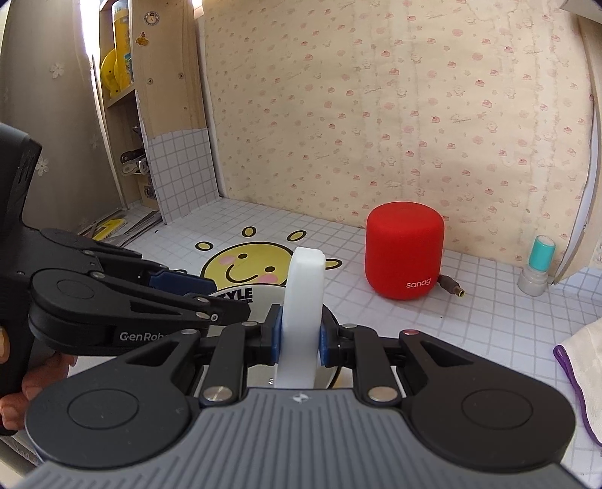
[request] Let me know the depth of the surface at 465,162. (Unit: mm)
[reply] About 273 mm
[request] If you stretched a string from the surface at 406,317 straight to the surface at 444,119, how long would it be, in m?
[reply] About 0.218 m
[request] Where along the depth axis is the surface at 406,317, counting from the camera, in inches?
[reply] About 9.8 in
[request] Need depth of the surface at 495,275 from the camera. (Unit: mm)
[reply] About 279 mm
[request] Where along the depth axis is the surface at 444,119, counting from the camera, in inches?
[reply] About 10.4 in
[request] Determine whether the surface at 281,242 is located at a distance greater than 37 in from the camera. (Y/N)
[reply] N
